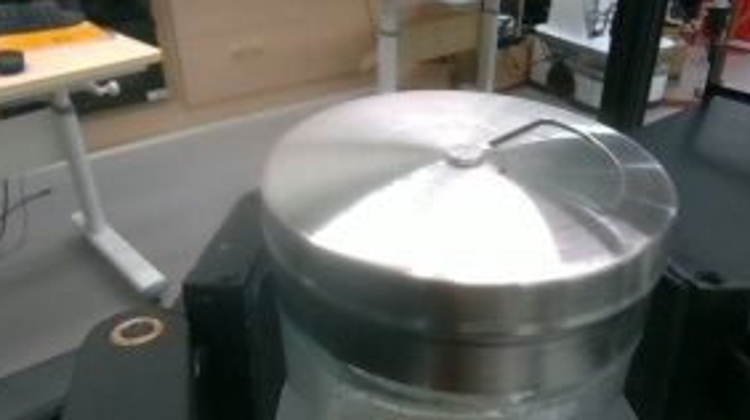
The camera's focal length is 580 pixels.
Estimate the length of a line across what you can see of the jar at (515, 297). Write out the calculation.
Physical size ≈ 4.9 cm
Opposite edges: (275, 297), (650, 297)
Size in the image = 650 - 275 = 375 px
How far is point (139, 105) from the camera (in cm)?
224.4
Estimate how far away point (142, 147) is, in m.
2.252
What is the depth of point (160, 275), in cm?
148.0
